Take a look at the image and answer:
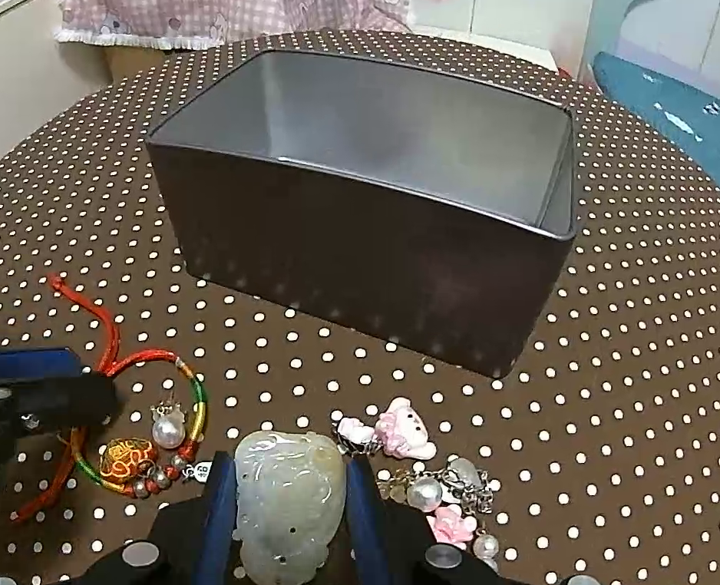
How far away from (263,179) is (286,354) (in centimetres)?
6.6

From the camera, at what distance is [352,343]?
17.8cm

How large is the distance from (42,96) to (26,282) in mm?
927

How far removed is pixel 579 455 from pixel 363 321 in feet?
0.311

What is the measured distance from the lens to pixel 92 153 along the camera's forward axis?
10.78 inches

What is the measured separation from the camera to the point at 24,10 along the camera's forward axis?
2.254 ft

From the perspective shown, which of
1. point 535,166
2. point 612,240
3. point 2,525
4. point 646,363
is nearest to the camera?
point 2,525

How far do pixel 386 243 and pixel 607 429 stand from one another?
0.108 metres

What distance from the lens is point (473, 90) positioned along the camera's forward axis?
18.7cm

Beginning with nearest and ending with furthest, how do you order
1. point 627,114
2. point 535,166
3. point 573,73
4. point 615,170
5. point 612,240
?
1. point 535,166
2. point 612,240
3. point 615,170
4. point 627,114
5. point 573,73

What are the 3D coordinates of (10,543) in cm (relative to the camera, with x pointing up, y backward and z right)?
(-8.5, -11.3, -12.0)

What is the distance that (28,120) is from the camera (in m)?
0.802

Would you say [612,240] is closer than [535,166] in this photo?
No

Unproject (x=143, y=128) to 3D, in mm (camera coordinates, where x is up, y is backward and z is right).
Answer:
(119, -292, -146)

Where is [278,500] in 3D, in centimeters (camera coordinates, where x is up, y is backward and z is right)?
(-5.3, -11.0, -2.0)

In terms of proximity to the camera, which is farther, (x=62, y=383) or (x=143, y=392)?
(x=143, y=392)

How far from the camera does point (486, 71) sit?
36.6 centimetres

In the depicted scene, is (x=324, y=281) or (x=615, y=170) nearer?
(x=324, y=281)

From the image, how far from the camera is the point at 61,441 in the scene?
142mm

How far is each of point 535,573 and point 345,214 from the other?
0.127 metres

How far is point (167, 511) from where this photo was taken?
3.25 inches

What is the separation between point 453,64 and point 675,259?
246 millimetres

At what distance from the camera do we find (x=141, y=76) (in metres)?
0.360
